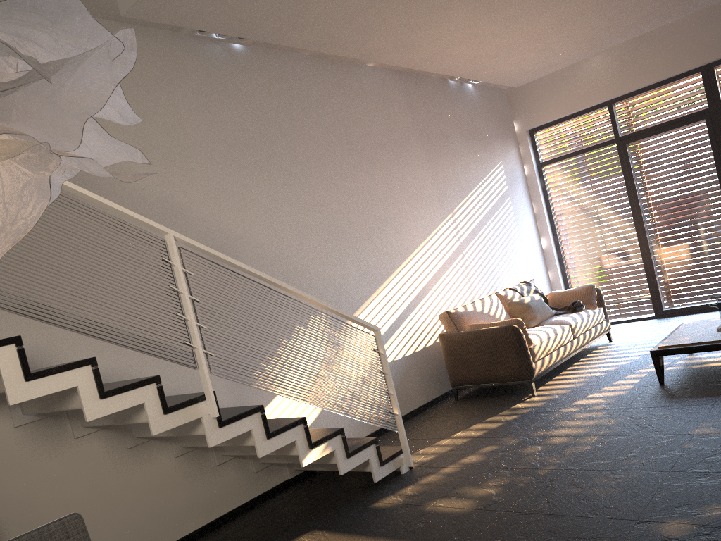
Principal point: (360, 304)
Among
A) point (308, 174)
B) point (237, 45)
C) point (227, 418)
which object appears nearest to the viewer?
point (227, 418)

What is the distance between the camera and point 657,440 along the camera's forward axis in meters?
3.90

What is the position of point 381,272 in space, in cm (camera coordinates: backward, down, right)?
(-605, -31, 20)

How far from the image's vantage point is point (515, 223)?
27.4 ft

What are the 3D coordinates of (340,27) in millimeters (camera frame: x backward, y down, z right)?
(-5010, -2225, -161)

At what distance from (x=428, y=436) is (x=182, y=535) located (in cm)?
214

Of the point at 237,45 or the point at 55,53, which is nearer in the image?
the point at 55,53

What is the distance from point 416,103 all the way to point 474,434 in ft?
12.8

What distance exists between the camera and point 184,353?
3.21 metres

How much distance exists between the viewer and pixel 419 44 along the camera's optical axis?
5.81m

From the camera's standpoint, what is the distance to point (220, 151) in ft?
15.8

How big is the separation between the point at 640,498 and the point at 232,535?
8.13 ft

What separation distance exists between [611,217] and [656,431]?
498 centimetres

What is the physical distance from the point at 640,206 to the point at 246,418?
21.4ft

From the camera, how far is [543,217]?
347 inches

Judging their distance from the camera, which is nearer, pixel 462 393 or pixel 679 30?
pixel 462 393

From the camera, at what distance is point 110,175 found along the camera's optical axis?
1.04 m

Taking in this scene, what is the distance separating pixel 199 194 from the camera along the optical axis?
15.1 feet

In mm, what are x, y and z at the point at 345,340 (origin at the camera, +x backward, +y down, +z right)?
(-4129, 237, -100)

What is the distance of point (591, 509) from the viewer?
10.4ft

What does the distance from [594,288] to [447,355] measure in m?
2.23

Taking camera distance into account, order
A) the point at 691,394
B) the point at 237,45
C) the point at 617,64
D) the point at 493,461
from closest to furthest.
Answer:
the point at 493,461 → the point at 691,394 → the point at 237,45 → the point at 617,64

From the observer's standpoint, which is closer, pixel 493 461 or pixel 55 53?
pixel 55 53
